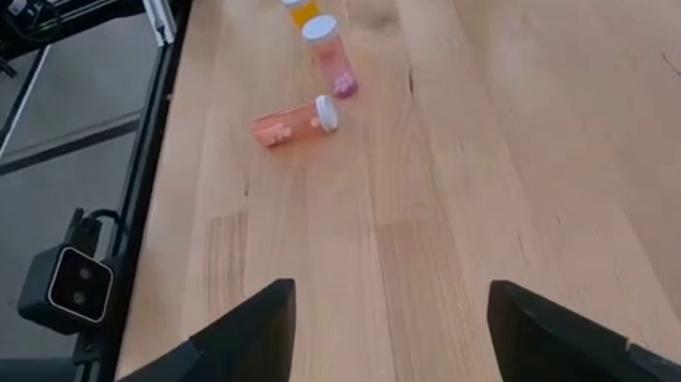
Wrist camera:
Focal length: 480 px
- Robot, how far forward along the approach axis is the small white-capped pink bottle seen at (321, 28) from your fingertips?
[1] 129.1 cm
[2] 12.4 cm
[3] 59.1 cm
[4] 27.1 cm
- 4
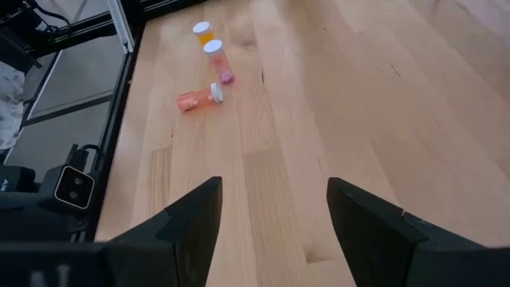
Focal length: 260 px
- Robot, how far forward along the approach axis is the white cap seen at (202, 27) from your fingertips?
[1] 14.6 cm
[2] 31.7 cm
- 2
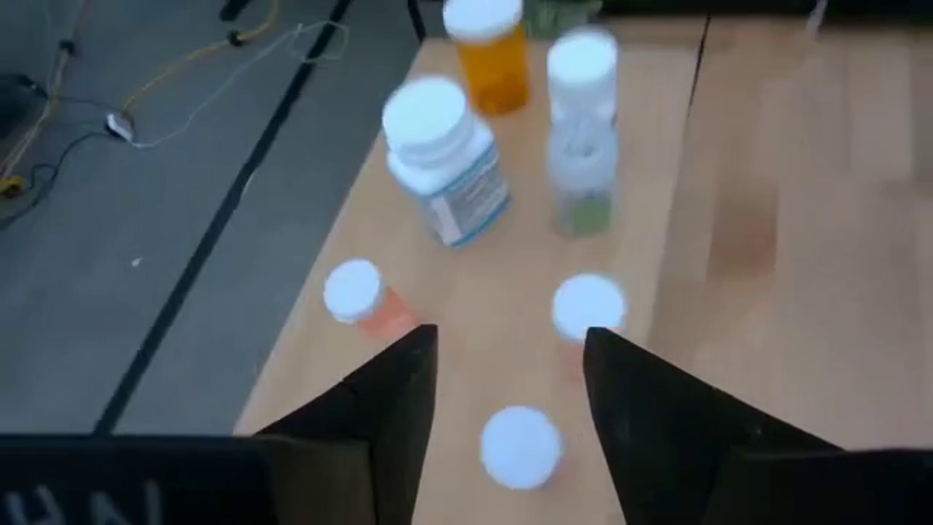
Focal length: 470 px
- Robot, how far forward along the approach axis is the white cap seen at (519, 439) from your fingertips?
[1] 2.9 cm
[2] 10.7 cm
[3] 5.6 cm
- 3
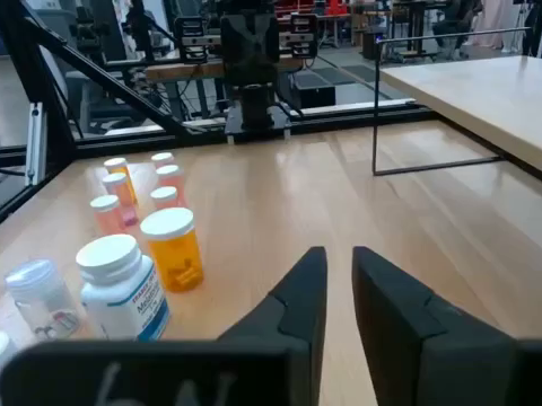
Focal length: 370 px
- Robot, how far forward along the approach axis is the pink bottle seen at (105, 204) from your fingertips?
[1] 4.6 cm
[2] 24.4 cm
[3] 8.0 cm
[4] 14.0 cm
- 2
